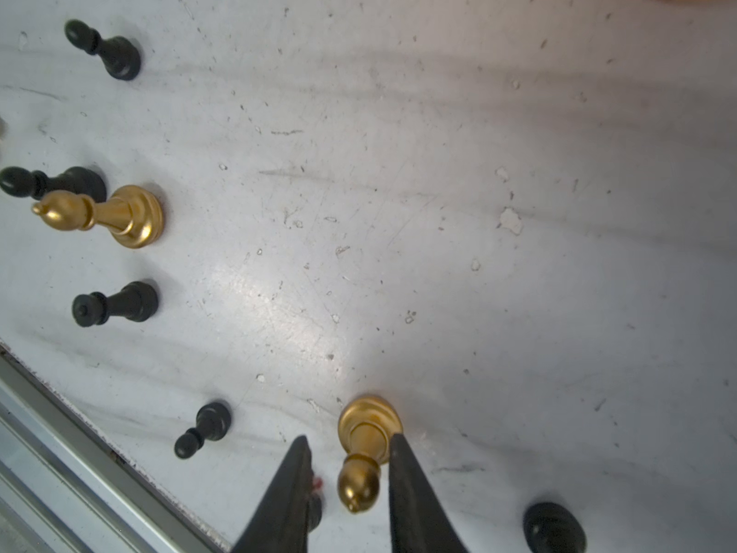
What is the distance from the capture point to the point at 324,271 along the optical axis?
12.4 cm

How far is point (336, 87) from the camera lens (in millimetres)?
117

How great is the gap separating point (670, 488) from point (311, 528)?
131 mm

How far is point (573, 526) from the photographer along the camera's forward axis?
0.111m

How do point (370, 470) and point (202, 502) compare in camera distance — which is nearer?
point (370, 470)

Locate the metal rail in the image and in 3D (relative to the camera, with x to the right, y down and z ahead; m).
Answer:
(14, 407), at (-0.196, 0.067, 0.158)

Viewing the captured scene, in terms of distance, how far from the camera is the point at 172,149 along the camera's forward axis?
0.423 ft

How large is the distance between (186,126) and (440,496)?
0.176 meters

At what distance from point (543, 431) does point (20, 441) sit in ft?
0.861

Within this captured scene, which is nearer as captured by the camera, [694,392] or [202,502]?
[694,392]

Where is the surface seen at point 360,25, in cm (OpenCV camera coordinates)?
(-0.3, -8.6, 11.4)

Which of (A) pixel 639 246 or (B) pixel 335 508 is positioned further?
(B) pixel 335 508

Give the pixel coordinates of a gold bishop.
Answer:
[109, 215]

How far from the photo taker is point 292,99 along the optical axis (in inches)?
4.71

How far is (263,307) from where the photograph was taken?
0.423ft

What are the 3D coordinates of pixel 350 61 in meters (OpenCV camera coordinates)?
(-0.007, -0.075, 0.115)

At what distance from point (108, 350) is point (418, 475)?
15.4 cm

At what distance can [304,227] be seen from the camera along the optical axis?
0.123 m

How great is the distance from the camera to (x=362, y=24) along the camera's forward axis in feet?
0.373
